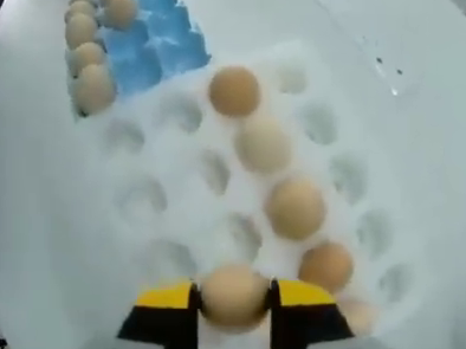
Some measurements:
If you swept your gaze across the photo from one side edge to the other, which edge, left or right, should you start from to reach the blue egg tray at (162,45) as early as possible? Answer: left
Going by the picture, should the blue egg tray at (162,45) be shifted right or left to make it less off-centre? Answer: right
